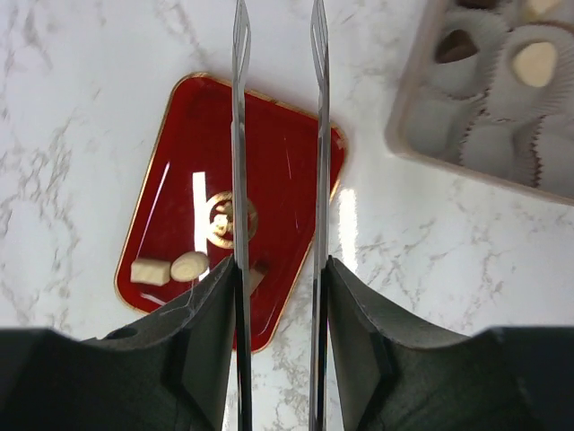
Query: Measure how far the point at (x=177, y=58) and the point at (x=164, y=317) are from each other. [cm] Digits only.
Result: 30.2
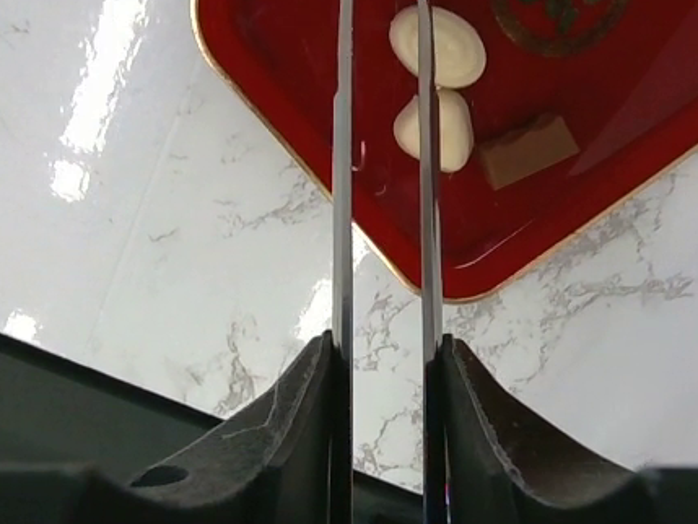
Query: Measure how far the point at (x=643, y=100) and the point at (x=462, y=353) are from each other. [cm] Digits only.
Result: 17.5
